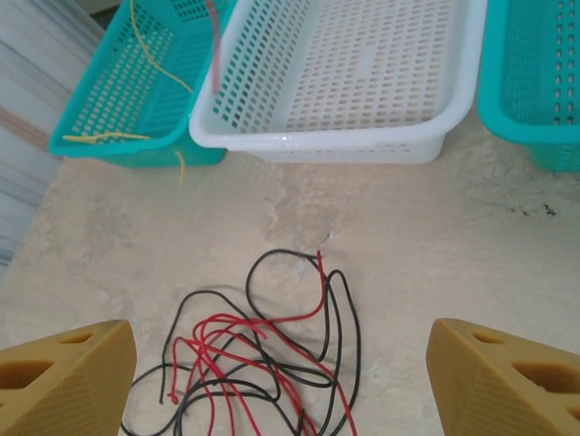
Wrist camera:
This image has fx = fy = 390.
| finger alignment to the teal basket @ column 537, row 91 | 22.8 cm right, 0.2 cm up. |
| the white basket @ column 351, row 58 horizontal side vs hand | Right. |
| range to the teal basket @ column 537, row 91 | 34.3 cm. |
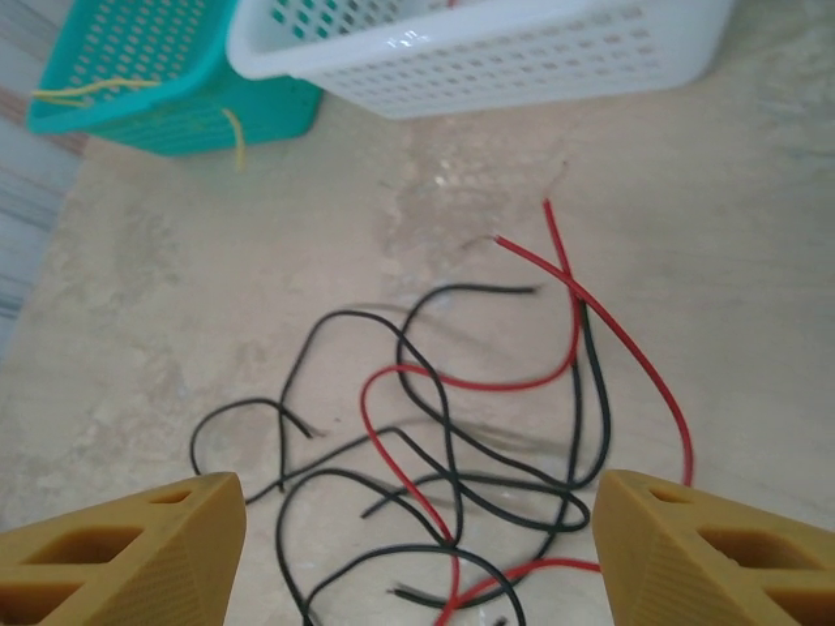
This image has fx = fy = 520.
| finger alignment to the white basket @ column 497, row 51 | 3.3 cm right, 7.3 cm up. |
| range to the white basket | 22.3 cm. |
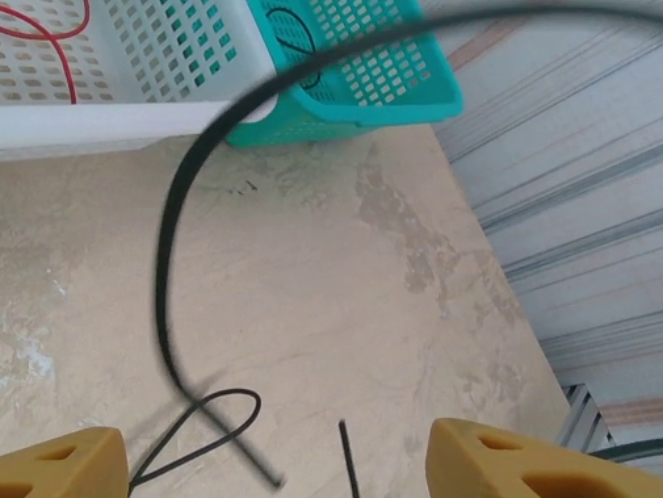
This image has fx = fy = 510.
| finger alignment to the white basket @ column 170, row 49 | 6.8 cm left, 4.7 cm up. |
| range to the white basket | 33.9 cm. |
